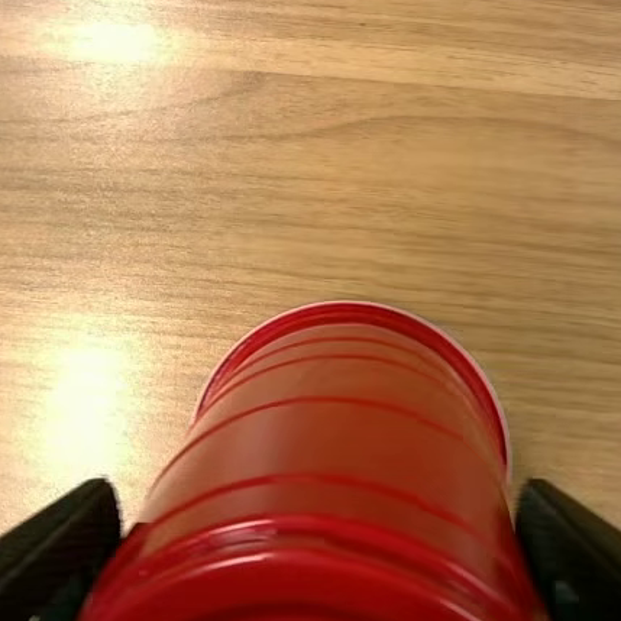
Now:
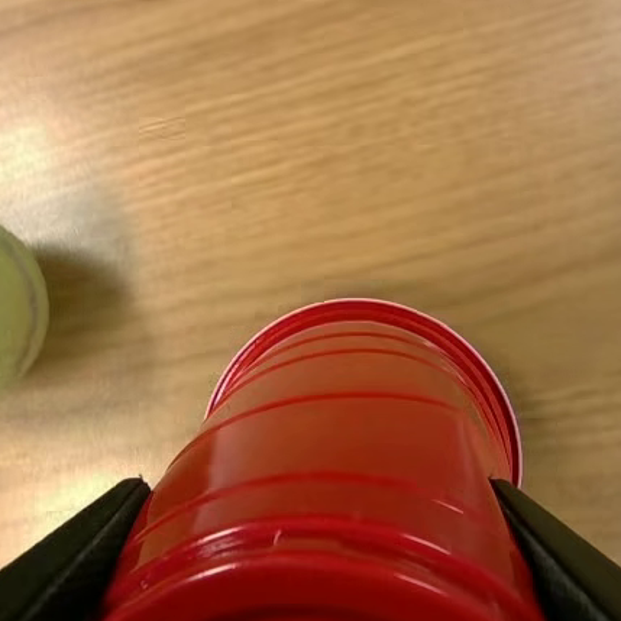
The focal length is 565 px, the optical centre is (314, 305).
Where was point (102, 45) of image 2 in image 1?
[566, 187]
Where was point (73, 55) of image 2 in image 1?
[524, 186]
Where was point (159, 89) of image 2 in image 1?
[619, 275]
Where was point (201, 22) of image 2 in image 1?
out of view
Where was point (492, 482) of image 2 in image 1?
on the gripper
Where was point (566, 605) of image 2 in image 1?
on the gripper
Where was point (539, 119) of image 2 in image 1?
out of view
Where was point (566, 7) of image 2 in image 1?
out of view
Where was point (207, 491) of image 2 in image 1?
on the gripper
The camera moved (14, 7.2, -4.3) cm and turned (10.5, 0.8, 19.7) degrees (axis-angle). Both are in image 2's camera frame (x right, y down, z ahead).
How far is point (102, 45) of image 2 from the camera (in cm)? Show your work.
Same point in image 1: (566, 187)
Lens distortion: small
Without the rotation = (566, 187) rotated by (-10.5, -0.8, -19.7) degrees = (513, 217)
Disparity in x = 513 − 102 = 411 px
Pixels from centre = 513 − 314 = 199 px
Depth = (focal length × move right − pixels from centre × move ahead) / disparity = (565 × 14 − 199 × (-4.3)) / 411 = (7910 − (-855.7)) / 411 = 8765.7 / 411 = 21.3 cm
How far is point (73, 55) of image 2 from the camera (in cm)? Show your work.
Same point in image 1: (524, 186)
Lens distortion: small
Without the rotation = (524, 186) rotated by (-10.5, -0.8, -19.7) degrees = (476, 230)
Disparity in x = 476 − 73 = 403 px
Pixels from centre = 476 − 314 = 162 px
Depth = (focal length × move right − pixels from centre × move ahead) / disparity = (565 × 14 − 162 × (-4.3)) / 403 = (7910 − (-696.6)) / 403 = 8606.6 / 403 = 21.4 cm
